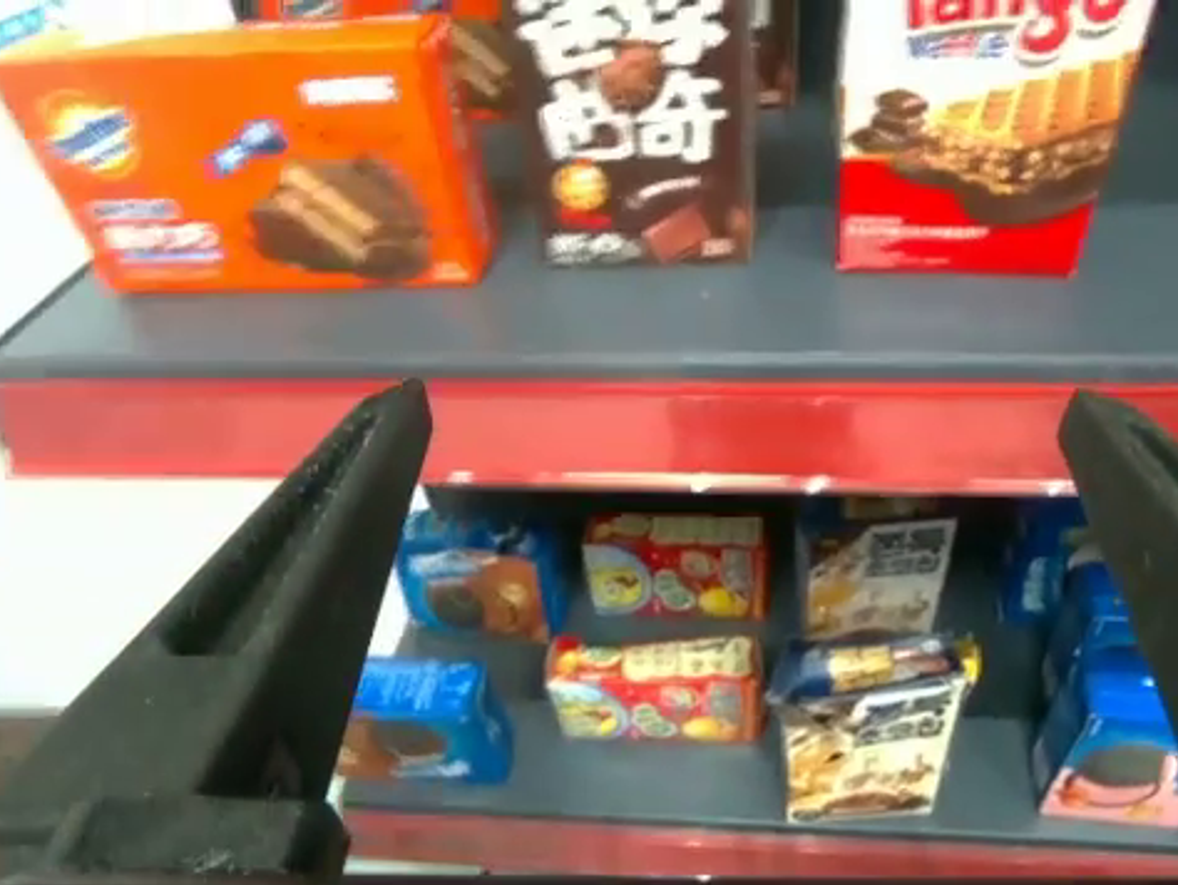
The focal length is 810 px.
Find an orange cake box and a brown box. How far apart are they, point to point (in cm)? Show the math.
Orange cake box: at (259, 152), depth ≈ 30.1 cm
Brown box: at (634, 78), depth ≈ 29.2 cm
Difference across the image ≈ 14.3 cm
Depth difference = 30.1 - 29.2 = 0.9 cm
Distance = sqrt(difference across the image^2 + depth difference^2) = sqrt(14.3^2 + 0.9^2) = 14.3 cm
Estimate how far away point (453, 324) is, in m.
0.32
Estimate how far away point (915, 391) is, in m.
0.28
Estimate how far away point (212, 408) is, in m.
0.30
